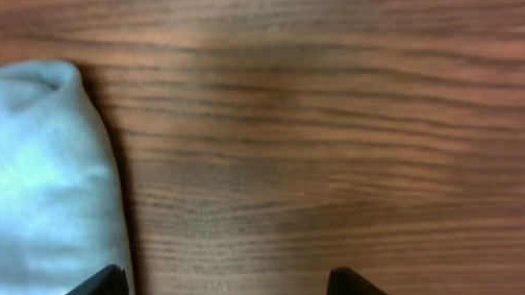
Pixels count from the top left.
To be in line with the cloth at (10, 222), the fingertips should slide 9.3 centimeters to the left.
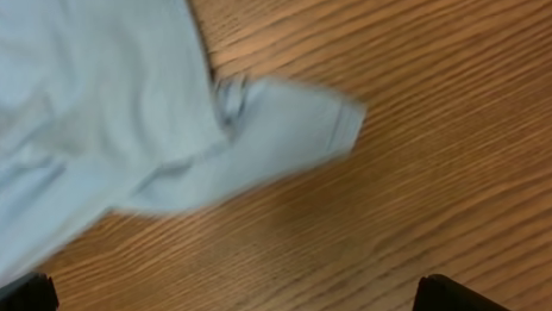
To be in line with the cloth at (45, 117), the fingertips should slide 13.5 centimeters to the left.
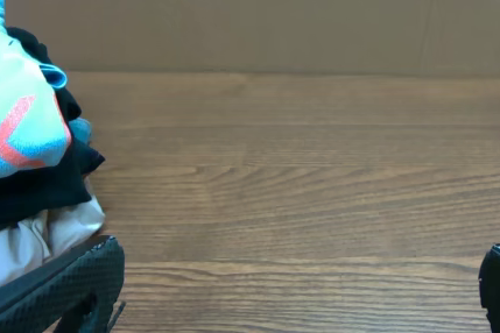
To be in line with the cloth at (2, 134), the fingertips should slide 16.0 centimeters to the left.
